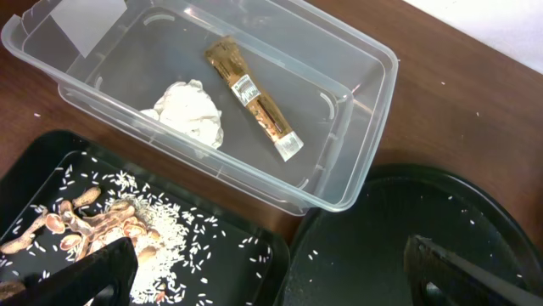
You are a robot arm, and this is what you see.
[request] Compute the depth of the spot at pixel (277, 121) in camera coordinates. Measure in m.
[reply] 0.315
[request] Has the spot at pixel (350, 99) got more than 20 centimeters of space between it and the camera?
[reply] yes
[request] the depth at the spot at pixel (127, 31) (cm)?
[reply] 34.3
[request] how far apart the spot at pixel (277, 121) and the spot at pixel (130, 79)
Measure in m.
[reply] 0.183
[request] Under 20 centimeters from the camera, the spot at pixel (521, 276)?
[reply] no
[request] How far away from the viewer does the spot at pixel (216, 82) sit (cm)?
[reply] 34.8
